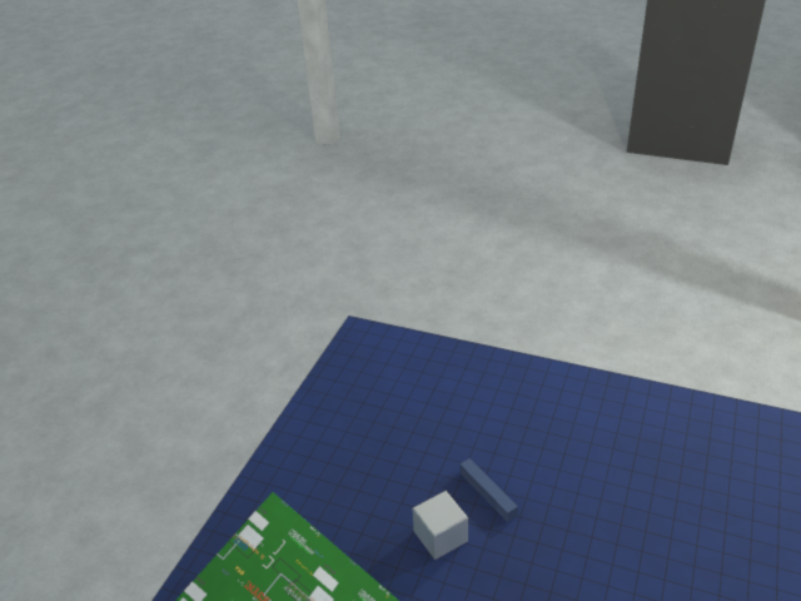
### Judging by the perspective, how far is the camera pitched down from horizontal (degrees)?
38

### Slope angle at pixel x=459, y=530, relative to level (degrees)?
89

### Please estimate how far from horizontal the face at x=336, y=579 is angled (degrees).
29

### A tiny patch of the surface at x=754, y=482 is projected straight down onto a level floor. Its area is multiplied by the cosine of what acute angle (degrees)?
0

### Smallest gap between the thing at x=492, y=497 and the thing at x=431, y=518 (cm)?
3.7

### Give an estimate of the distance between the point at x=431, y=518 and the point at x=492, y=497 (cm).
6.7

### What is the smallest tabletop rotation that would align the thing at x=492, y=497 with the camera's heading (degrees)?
32

